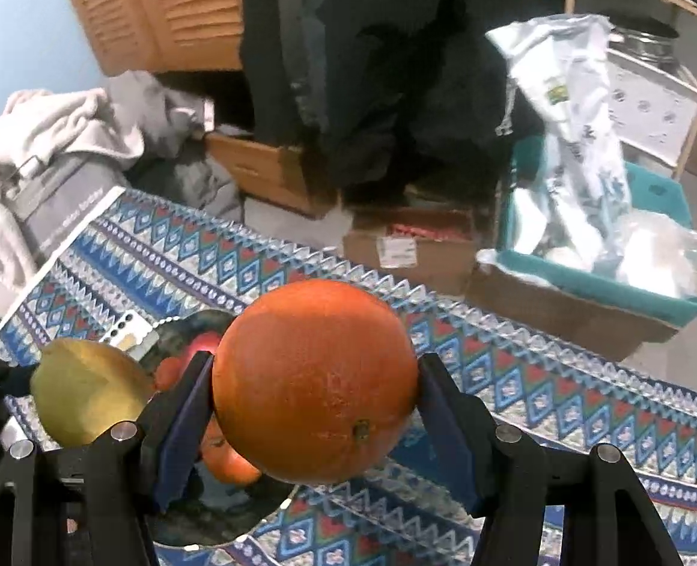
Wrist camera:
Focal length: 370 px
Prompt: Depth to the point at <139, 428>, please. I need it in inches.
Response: 2.8in

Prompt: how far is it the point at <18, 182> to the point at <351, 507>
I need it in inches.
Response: 26.3in

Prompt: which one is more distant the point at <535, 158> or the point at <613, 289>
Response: The point at <535, 158>

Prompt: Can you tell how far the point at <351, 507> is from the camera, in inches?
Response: 10.4in

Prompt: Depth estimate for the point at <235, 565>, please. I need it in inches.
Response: 9.7in

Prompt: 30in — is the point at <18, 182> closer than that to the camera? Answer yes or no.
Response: Yes

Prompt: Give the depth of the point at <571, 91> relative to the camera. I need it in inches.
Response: 15.2in

